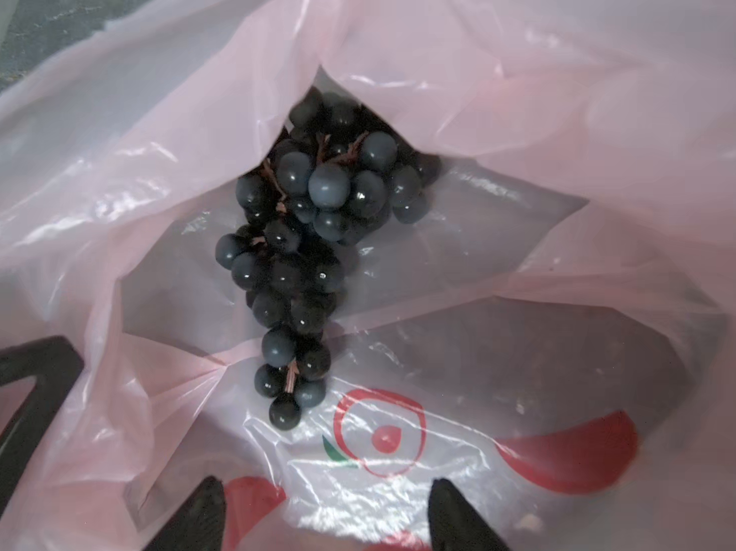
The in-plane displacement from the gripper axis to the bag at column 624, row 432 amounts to 140 mm right and 34 mm down.
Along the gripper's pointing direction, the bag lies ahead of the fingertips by 51 mm.
